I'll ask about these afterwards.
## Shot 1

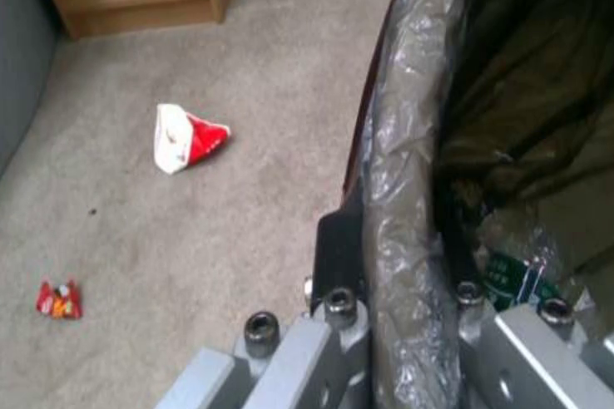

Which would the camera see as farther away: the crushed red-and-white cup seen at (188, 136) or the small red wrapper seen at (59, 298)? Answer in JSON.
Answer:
{"estimate": "crushed red-and-white cup"}
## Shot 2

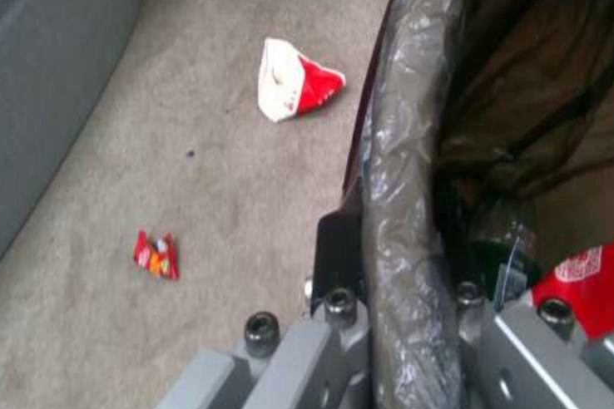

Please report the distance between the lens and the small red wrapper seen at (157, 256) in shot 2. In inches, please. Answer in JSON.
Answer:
{"estimate_in": 23.6}
